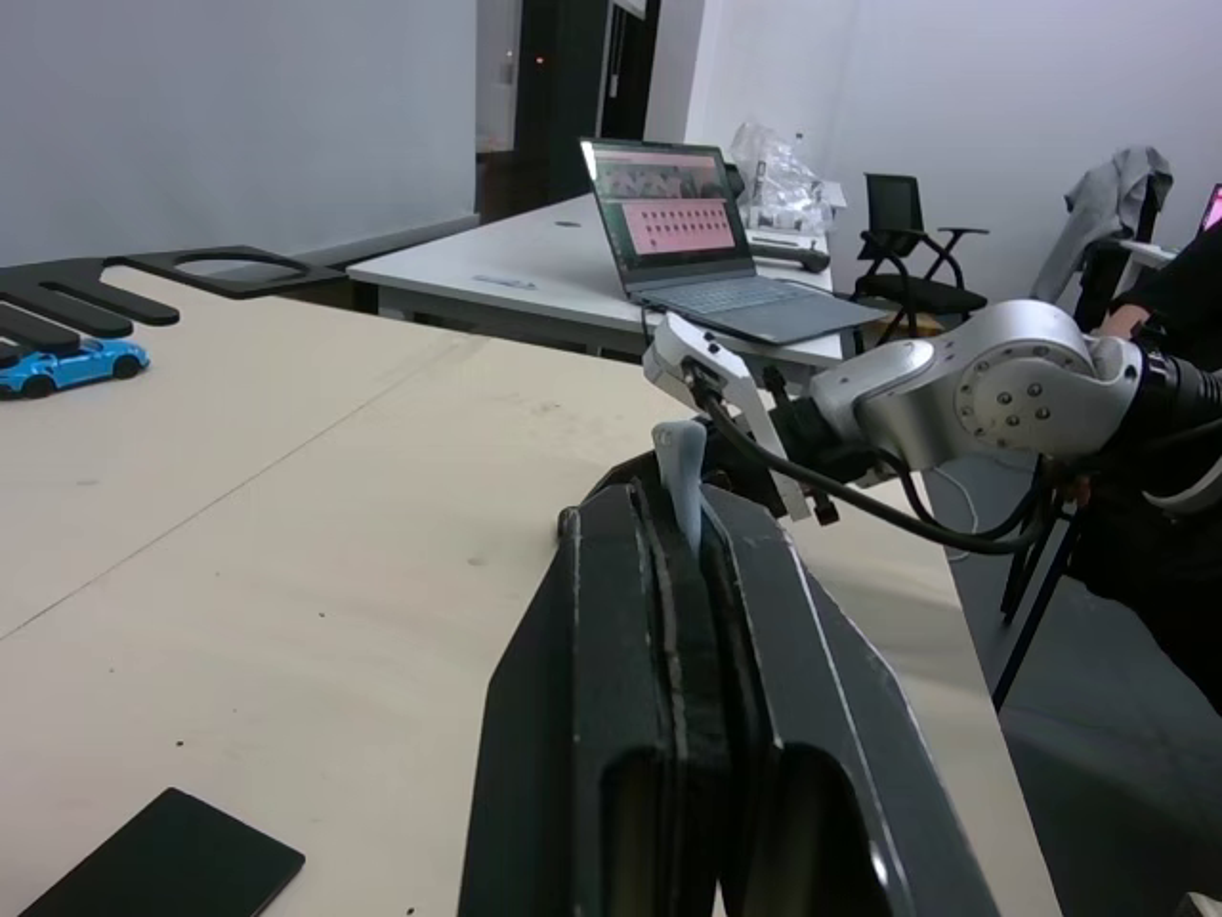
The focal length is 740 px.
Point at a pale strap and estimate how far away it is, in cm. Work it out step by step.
Pixel: (678, 476)
Edge pixels: (678, 421), (678, 528)
Span in pixels = 528 - 421 = 107 px
Real span ≈ 1.1 cm
Depth = focal length * real span / span in pixels = 740 * 1.1 / 107 = 7.6 cm
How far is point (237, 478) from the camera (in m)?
0.434
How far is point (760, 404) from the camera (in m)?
0.350
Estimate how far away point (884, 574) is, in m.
0.410
